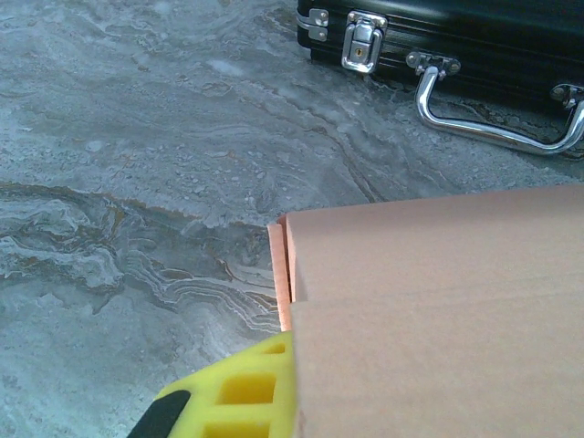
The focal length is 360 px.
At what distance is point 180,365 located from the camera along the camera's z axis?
0.17m

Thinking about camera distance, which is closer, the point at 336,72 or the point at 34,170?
the point at 34,170

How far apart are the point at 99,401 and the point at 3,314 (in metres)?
0.07

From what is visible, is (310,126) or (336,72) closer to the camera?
(310,126)

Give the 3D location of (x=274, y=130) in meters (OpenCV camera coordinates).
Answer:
(-0.015, -0.061, 0.245)

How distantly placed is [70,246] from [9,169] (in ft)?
0.26

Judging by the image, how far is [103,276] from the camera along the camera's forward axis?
18.8 centimetres

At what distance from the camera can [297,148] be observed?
0.24 meters

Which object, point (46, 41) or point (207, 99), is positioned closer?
point (207, 99)

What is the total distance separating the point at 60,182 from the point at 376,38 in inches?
8.76

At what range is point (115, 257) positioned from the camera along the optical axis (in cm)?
19.4

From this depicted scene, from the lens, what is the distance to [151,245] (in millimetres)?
198

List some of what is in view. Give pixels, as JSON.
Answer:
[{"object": "box wall", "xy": [429, 311]}]

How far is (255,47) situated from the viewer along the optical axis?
295mm

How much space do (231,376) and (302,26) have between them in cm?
25.0

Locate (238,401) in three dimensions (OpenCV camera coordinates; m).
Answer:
(-0.012, 0.037, 0.072)

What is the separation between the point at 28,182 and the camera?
0.22 metres

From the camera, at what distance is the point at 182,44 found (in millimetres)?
296
